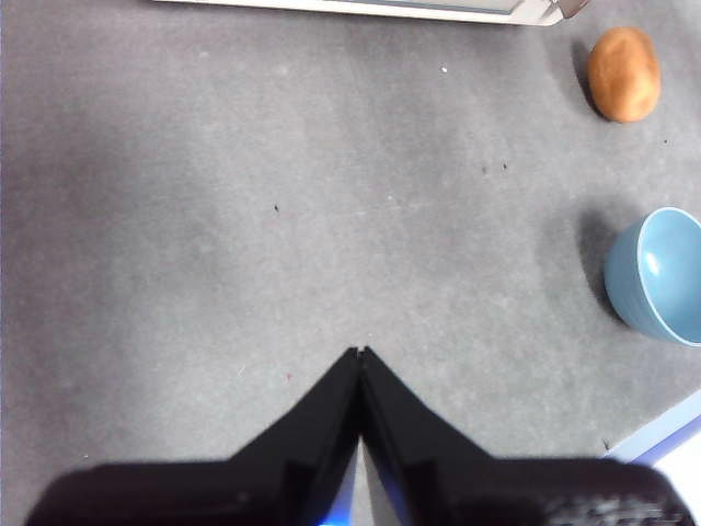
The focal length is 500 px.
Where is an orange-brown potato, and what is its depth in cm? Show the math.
Position in the image: (623, 73)
Opposite edges: (616, 28), (631, 122)
Apparent size = √((631 − 616)² + (122 − 28)²) = 95 px
Real size ≈ 9.2 cm
Distance = focal length × real size / apparent size = 500 × 9.2 / 95 = 48.4 cm
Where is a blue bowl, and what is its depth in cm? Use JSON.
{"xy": [663, 277], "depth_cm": 47.4}
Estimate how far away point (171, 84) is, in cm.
32.5
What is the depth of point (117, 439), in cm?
26.8
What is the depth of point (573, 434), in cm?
40.3
